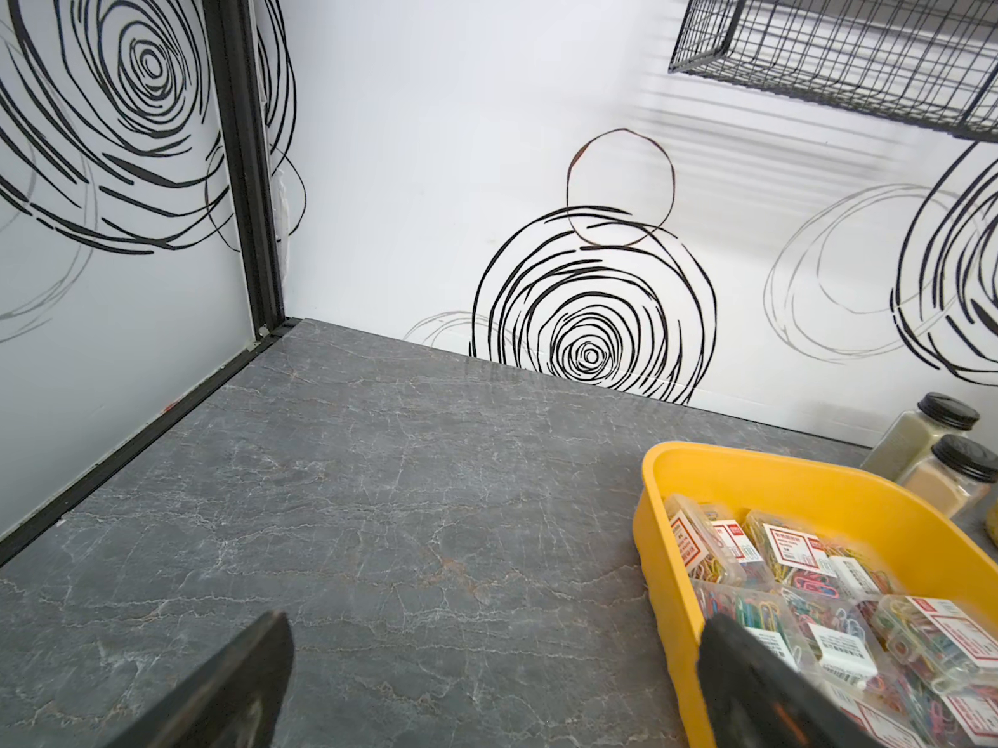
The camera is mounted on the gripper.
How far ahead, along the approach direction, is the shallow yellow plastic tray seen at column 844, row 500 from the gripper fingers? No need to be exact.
22 cm
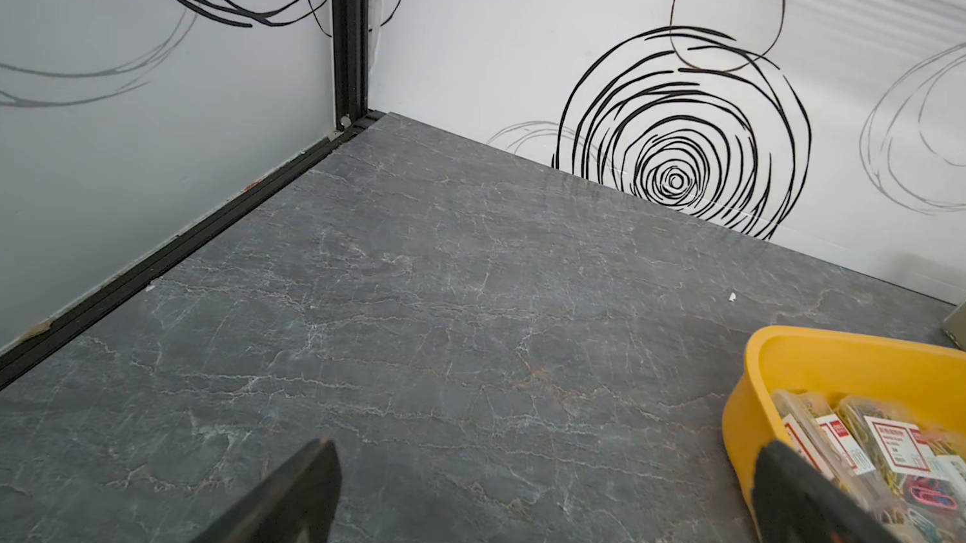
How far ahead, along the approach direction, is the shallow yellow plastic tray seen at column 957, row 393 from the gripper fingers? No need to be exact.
17 cm
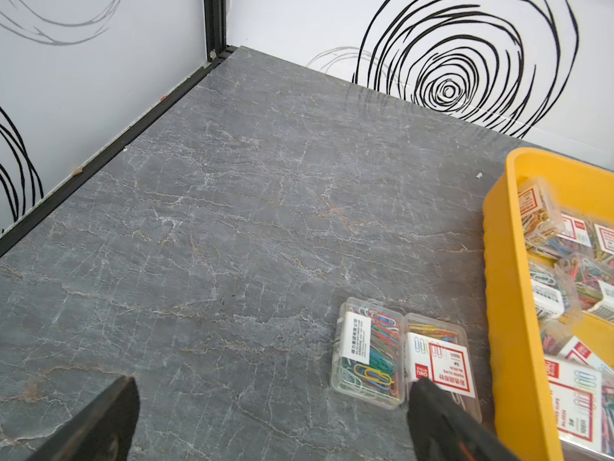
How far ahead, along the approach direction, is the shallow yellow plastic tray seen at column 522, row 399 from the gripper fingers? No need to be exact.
7 cm
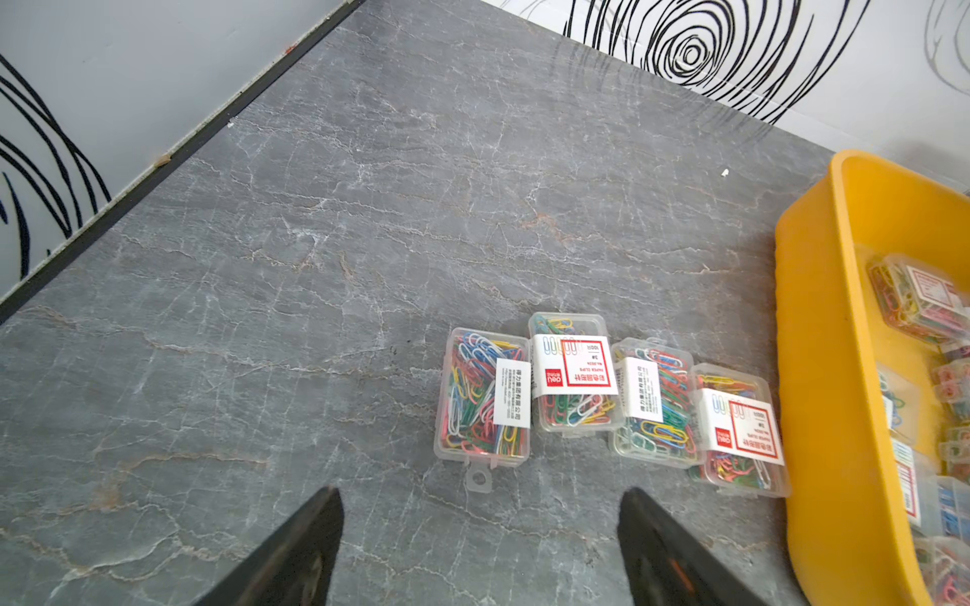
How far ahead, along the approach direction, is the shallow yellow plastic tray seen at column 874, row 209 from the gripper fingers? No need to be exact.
25 cm
